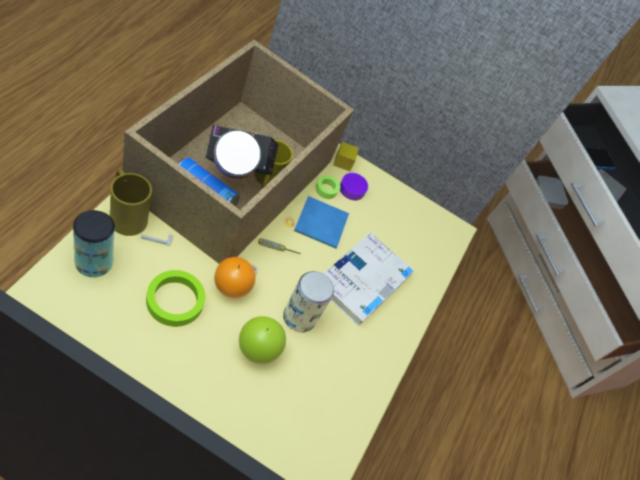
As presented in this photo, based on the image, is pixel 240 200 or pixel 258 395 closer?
pixel 258 395

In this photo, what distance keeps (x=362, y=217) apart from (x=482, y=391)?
0.896 meters

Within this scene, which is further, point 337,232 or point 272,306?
point 337,232

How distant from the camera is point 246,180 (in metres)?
1.392

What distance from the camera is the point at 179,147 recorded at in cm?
137.8

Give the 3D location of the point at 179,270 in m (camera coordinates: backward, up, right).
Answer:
(-1.209, -0.055, -0.255)

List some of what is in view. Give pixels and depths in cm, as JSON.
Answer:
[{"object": "can", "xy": [237, 154], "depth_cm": 121.1}]

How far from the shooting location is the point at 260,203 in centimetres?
117.8

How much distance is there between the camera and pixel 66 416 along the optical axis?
908mm

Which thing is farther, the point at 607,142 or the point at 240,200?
the point at 607,142

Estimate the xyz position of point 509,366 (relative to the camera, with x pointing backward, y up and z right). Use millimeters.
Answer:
(-2119, -403, 604)

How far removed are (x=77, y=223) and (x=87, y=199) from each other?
3.237 ft

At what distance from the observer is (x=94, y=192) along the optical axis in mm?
2045

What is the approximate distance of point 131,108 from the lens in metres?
2.267

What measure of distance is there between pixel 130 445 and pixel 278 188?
21.33 inches

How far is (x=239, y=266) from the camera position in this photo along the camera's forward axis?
1.185 meters

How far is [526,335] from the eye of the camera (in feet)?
7.235

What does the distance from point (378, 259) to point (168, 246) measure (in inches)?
16.39
